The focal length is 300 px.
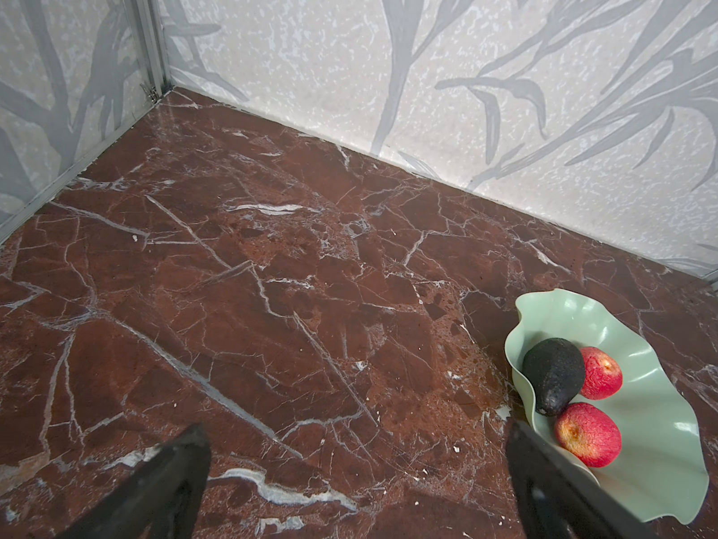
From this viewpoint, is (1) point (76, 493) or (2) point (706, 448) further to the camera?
(2) point (706, 448)

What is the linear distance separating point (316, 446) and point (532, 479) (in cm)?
23.4

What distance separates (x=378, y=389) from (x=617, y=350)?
32.1cm

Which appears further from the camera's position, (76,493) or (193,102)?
(193,102)

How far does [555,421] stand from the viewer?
342 millimetres

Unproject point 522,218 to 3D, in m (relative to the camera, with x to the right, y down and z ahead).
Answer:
(0.309, -0.089, 0.574)

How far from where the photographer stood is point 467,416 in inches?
13.08

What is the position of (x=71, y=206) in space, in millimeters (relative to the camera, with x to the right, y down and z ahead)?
(-318, -65, 330)

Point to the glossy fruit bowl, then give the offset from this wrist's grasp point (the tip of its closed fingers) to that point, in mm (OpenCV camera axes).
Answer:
(655, 420), offset (345, 113, 259)

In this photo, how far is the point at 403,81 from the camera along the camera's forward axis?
1.603 ft

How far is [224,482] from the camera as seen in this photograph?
9.54 inches

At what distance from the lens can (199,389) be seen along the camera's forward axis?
272 mm

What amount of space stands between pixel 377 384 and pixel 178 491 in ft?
0.84

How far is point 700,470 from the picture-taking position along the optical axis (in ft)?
1.01

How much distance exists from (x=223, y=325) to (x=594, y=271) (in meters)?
0.62

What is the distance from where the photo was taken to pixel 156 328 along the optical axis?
0.949 ft

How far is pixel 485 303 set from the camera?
0.43 m

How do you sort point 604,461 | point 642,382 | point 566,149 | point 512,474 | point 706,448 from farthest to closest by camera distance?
1. point 566,149
2. point 706,448
3. point 642,382
4. point 604,461
5. point 512,474
